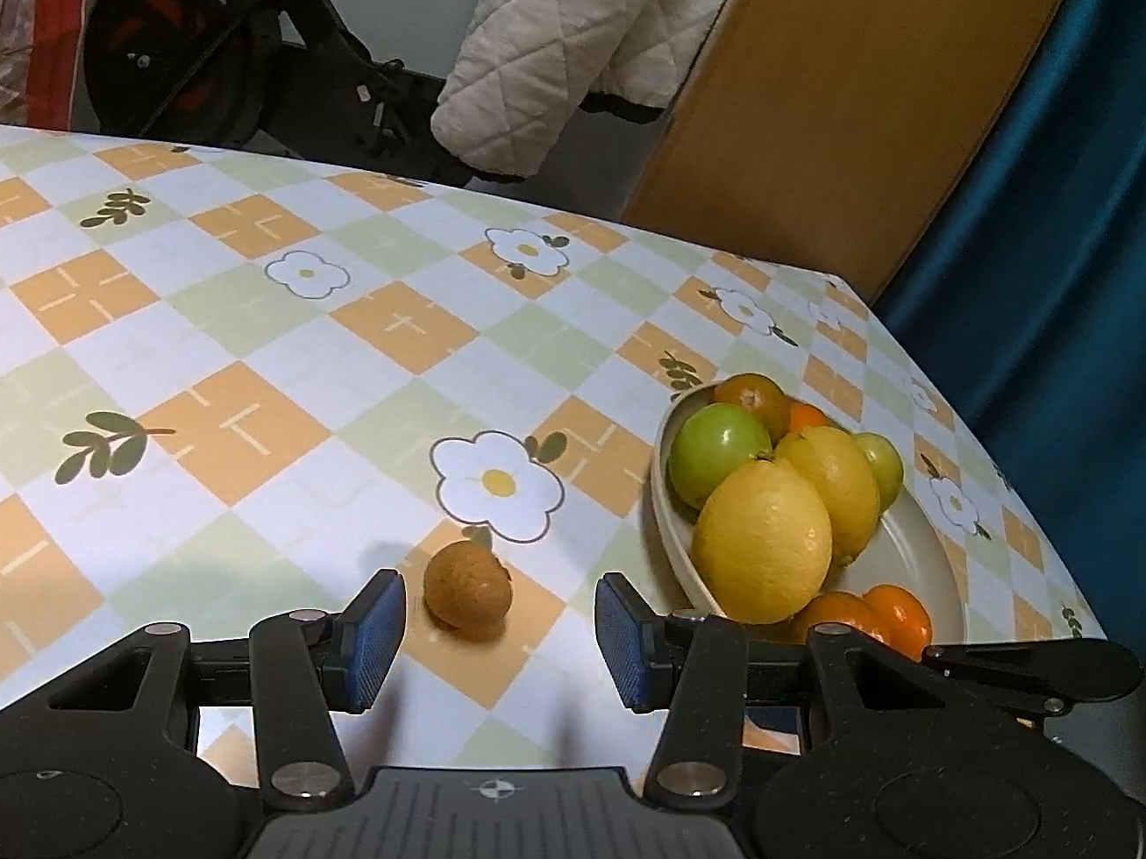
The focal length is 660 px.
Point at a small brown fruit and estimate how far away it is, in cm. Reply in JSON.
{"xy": [468, 585], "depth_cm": 19.6}
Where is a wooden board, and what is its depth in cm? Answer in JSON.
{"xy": [865, 59], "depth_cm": 50.8}
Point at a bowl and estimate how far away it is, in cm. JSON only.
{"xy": [659, 488], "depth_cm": 25.1}
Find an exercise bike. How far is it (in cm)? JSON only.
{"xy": [208, 32], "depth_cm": 88.8}
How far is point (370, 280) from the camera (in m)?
0.328
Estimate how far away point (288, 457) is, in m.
0.233
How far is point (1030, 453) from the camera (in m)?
0.535
